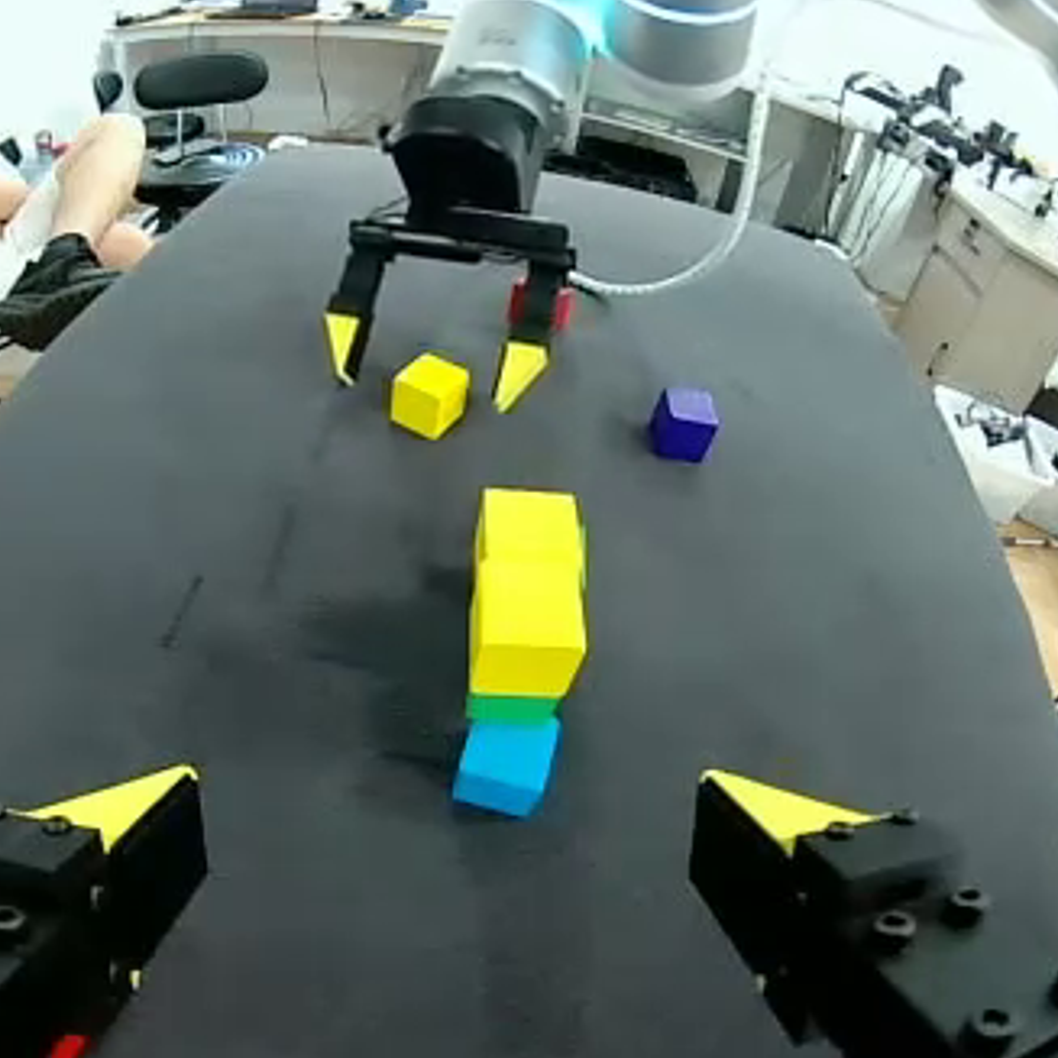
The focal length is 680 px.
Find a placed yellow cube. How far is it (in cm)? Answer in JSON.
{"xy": [525, 525], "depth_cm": 22.1}
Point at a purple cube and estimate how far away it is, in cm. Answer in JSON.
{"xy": [684, 422], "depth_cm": 36.5}
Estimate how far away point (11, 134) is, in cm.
167.4
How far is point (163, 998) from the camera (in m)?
0.181
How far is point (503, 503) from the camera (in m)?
0.227
